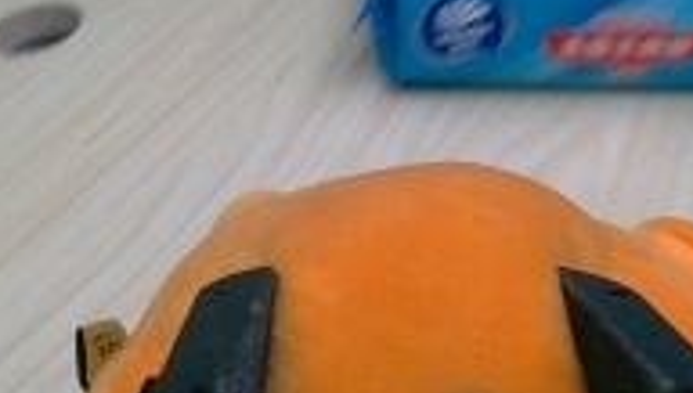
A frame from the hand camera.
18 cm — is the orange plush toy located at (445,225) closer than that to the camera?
yes
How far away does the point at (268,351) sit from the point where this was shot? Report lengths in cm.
It's about 9.0 cm away.
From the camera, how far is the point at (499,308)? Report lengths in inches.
About 3.7 in.
